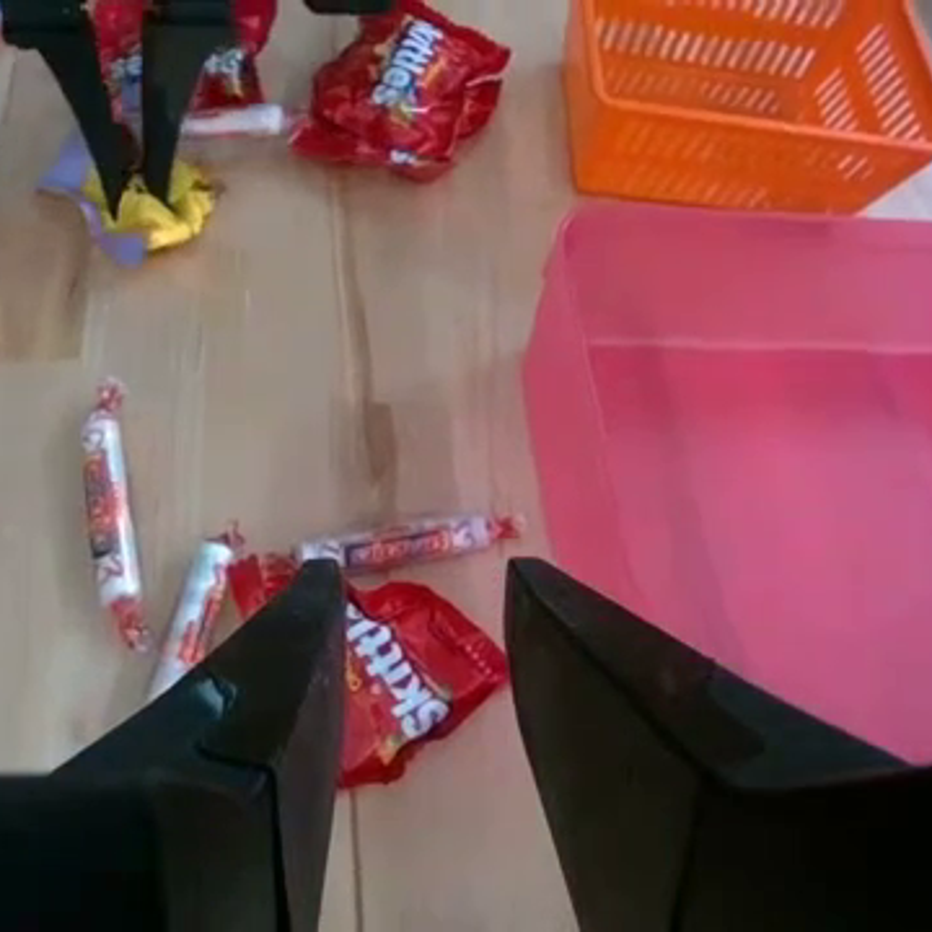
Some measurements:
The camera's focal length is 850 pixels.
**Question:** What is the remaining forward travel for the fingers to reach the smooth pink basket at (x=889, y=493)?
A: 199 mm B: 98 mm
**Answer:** A: 199 mm

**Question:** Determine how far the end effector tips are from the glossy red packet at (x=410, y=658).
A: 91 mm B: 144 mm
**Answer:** B: 144 mm

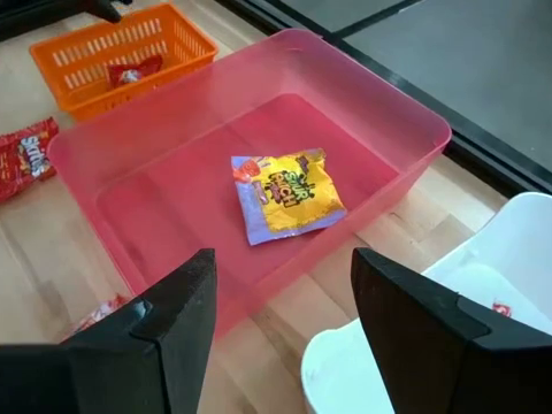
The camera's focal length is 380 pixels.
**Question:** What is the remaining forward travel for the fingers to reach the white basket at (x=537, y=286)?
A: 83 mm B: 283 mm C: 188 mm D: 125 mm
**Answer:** D: 125 mm

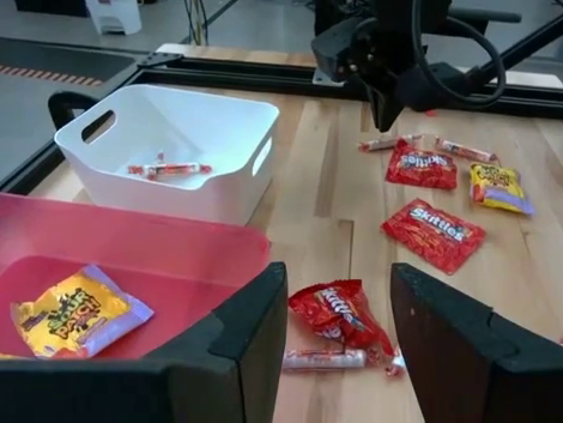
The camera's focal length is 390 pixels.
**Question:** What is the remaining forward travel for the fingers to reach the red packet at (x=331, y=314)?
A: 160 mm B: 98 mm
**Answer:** A: 160 mm

